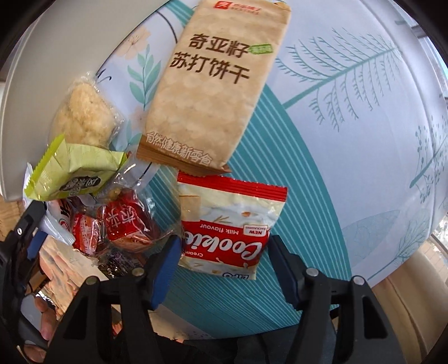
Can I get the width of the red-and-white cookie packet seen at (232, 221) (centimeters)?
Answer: 5.8
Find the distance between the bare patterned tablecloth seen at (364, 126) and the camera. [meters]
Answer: 0.080
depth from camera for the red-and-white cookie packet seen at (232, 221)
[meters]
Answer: 0.104
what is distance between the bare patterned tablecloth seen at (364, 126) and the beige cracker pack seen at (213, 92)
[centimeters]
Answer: 10.1
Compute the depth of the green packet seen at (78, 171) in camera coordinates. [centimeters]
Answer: 6.8
